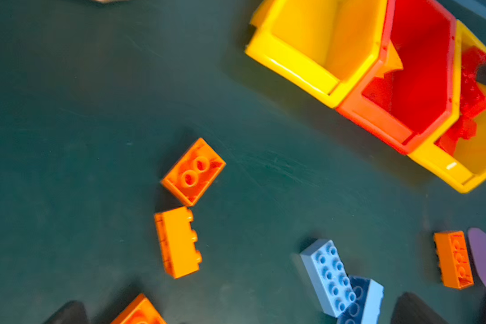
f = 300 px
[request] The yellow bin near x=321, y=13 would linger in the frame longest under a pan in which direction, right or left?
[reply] right
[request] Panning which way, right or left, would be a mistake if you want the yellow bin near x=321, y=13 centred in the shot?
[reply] left
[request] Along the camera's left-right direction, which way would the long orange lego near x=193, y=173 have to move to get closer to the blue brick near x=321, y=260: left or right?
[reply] right
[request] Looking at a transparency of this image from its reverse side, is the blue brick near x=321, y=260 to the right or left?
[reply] left
